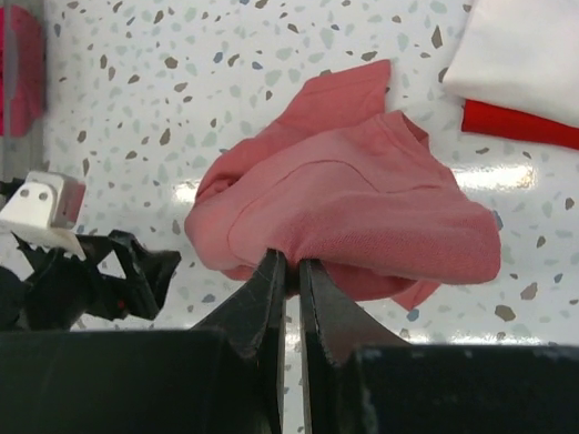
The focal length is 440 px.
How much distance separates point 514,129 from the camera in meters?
0.445

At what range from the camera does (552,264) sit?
0.455 m

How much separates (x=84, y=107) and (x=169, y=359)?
0.689 metres

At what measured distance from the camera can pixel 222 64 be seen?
57.1 centimetres

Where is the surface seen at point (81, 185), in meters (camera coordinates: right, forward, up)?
(-0.172, 0.362, 0.026)

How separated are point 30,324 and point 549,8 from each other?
20.51 inches

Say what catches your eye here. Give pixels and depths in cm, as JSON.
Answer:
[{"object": "flat white shirt", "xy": [566, 32], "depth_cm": 40.1}]

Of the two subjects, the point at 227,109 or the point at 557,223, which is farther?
the point at 227,109

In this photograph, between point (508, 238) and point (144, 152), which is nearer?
point (508, 238)

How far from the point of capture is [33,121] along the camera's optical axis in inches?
25.25

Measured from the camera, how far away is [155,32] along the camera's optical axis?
1.974 feet

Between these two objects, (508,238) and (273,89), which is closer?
(508,238)

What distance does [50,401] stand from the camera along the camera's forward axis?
3.1 cm

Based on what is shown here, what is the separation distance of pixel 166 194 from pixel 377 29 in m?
0.343

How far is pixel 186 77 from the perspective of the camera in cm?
58.6

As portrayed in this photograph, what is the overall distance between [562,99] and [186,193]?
0.442 meters

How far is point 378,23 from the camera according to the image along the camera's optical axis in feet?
1.676

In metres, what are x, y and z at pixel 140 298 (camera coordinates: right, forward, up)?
(-0.139, 0.411, -0.075)
